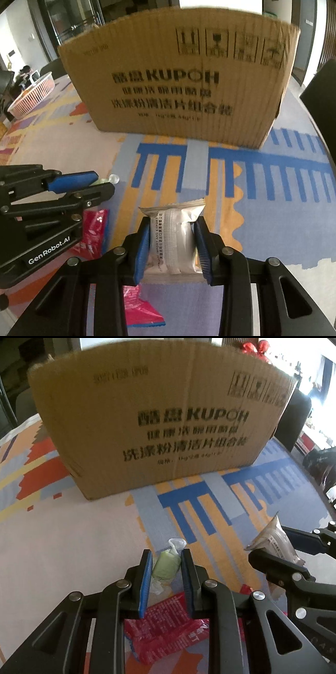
the pink packet near (139, 307) → the silver snack packet near (176, 233) length (cm):
7
the surface at (102, 94) ↔ the surface at (265, 257) distance (cm):
23
distance camera to the pink packet near (139, 307) (cm):
8
front-most of the silver snack packet near (176, 233), the surface at (102, 94):
silver snack packet near (176, 233)
closest between the surface at (177, 277) and the surface at (127, 107):
surface at (177, 277)
additional distance the surface at (110, 97) beyond the surface at (279, 100) (cm):
6
nearer item, the surface at (265, 257) vs the surface at (46, 194):
surface at (265, 257)
the surface at (110, 97) to the surface at (279, 100) dist (cm):
17
